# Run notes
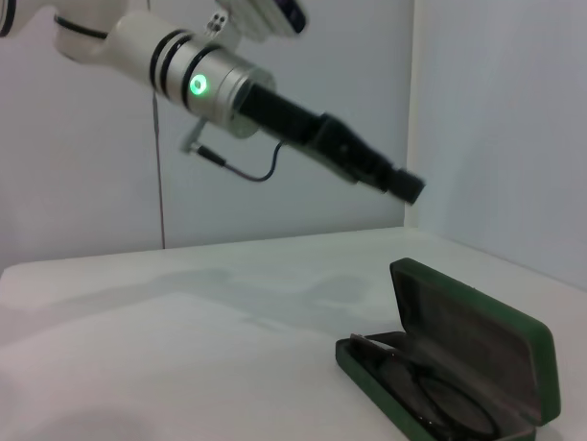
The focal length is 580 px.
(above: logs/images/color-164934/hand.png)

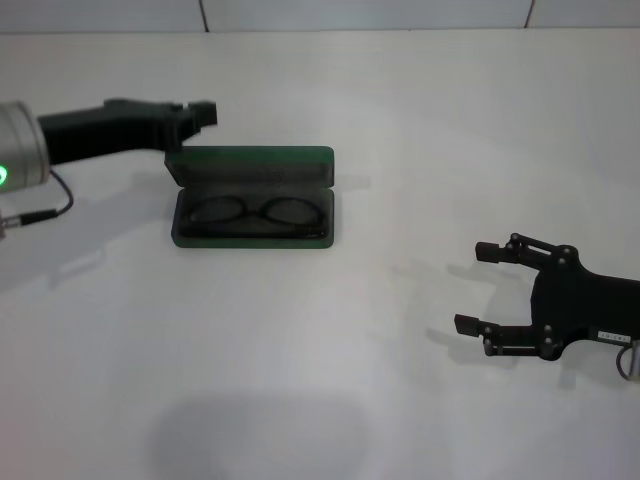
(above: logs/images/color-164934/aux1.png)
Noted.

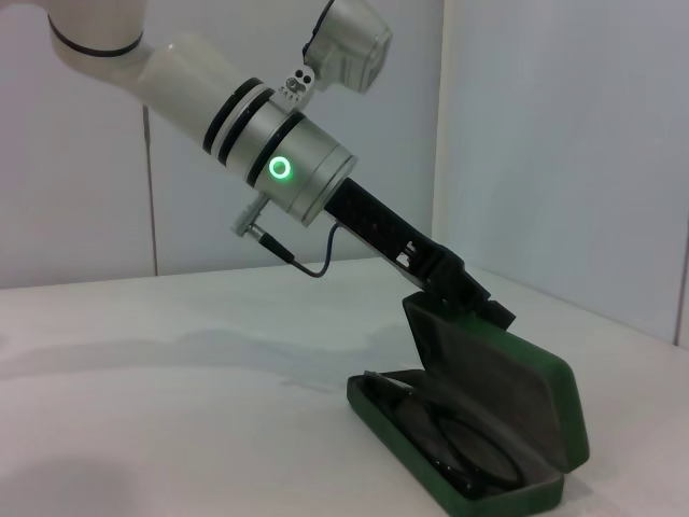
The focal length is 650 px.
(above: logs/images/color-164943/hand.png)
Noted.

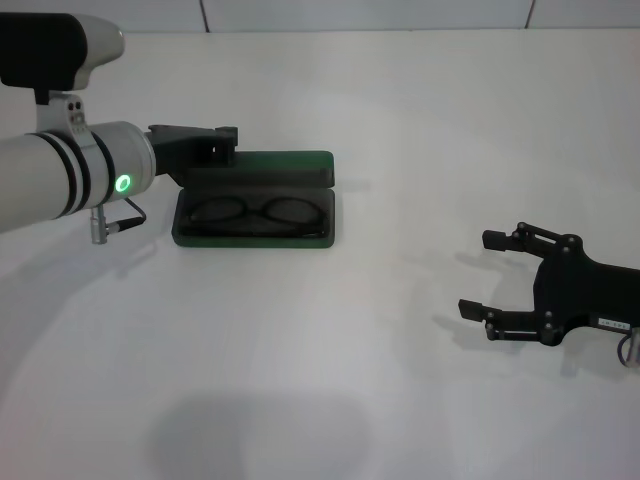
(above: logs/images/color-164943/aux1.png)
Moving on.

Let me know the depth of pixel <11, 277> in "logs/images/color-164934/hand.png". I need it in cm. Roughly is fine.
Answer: 70 cm
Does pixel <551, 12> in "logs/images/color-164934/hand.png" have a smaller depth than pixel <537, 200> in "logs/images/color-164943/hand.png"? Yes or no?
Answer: yes
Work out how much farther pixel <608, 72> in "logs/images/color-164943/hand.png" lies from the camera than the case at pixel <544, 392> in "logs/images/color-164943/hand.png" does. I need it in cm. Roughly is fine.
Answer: 31 cm
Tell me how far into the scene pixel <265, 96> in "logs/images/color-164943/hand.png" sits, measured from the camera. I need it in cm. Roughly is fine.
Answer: 44 cm
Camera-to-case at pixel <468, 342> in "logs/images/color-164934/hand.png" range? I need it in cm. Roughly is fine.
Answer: 41 cm
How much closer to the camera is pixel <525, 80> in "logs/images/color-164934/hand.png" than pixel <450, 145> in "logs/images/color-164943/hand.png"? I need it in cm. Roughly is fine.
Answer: 20 cm
